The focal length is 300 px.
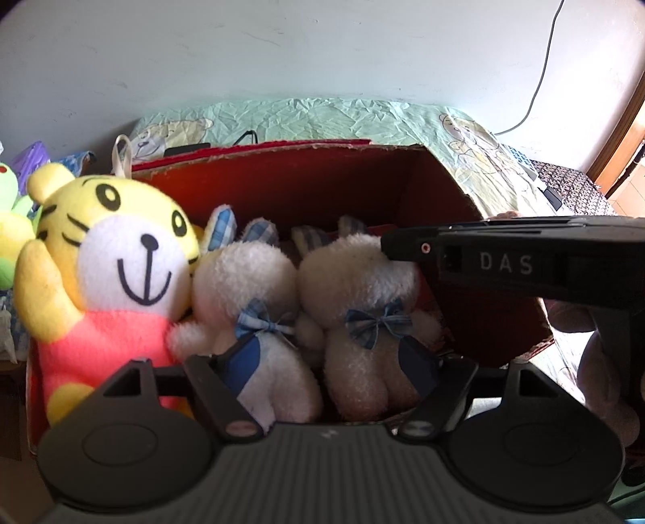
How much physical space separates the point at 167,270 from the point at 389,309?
0.428 feet

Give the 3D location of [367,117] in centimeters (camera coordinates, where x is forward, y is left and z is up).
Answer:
(53.1, -6.9, 29.3)

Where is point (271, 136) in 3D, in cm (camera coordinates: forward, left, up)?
(44.5, 9.9, 21.2)

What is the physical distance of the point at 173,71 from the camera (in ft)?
1.385

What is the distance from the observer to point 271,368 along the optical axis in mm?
156

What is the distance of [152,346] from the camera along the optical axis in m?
0.133

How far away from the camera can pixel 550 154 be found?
2.872ft

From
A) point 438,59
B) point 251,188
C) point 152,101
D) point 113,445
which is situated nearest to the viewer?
point 113,445

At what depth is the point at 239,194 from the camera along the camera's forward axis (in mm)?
222

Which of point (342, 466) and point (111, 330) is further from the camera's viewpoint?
point (111, 330)

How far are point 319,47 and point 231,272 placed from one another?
0.536 metres

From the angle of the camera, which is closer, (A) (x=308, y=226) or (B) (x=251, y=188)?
(B) (x=251, y=188)

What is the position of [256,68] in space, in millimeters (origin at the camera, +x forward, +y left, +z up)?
(476, 149, 387)

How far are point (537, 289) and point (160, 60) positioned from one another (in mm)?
636

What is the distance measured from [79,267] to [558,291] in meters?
0.184

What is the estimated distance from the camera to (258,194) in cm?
23.0

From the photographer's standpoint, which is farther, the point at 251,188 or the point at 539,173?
the point at 539,173

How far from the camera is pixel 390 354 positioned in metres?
0.169

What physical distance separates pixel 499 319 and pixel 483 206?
11.59 inches

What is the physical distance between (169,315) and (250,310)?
0.160 feet

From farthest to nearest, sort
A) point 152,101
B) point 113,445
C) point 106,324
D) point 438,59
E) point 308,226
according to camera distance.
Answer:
1. point 438,59
2. point 152,101
3. point 308,226
4. point 106,324
5. point 113,445

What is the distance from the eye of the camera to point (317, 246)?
24.2cm

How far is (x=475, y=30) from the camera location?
0.470 meters
